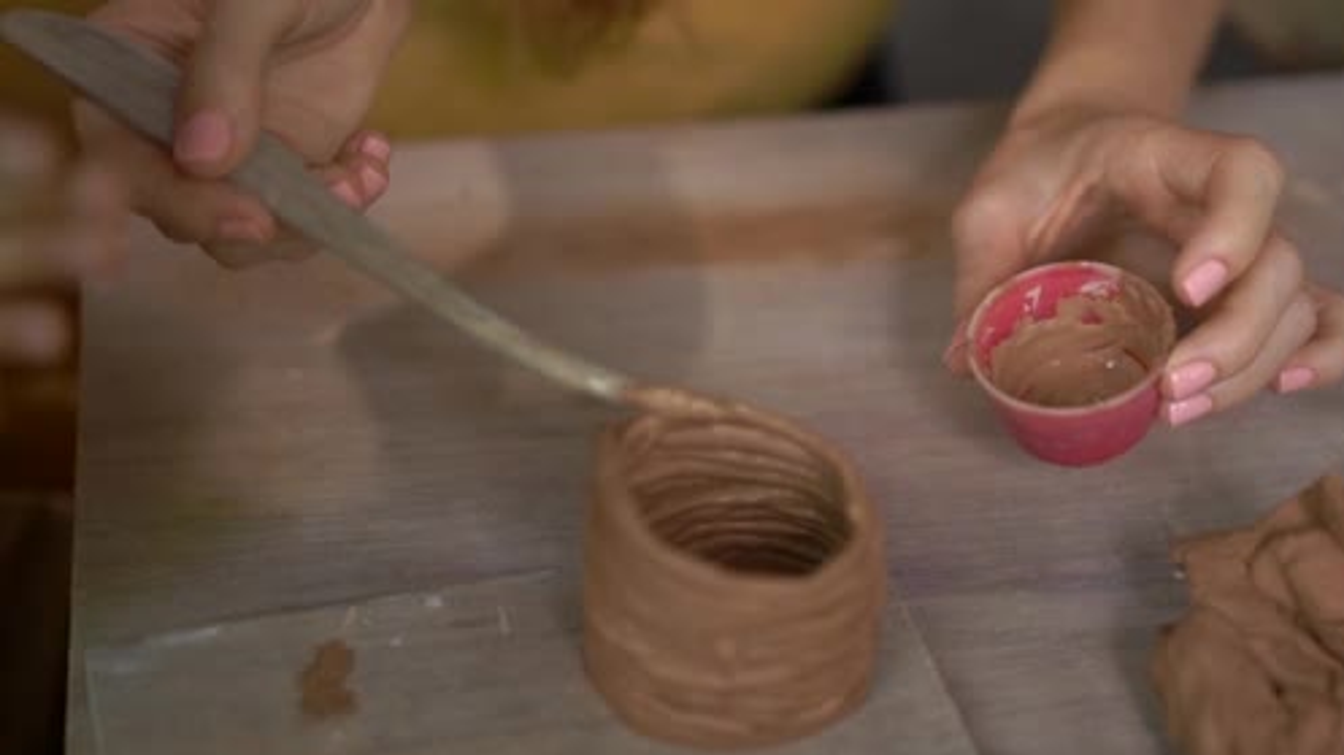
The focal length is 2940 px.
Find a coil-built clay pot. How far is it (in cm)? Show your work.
Position in the image: (728, 580)
Opposite edges: (699, 409), (761, 742)
Span in pixels = sqrt((761 - 699)^2 + (742 - 409)^2) = 339 px
True span ≈ 7.9 cm
Depth = focal length * true span / span in pixels = 2940 * 7.9 / 339 = 68.5 cm
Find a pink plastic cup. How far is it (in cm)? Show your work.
Position in the image: (1080, 420)
Opposite edges: (1042, 266), (1101, 461)
Span in pixels = sqrt((1101 - 1042)^2 + (461 - 266)^2) = 204 px
True span ≈ 5.4 cm
Depth = focal length * true span / span in pixels = 2940 * 5.4 / 204 = 77.8 cm
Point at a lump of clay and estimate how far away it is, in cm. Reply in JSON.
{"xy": [1277, 675], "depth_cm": 69.6}
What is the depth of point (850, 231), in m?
0.883
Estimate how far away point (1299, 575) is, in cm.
71.5
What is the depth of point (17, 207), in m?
0.773
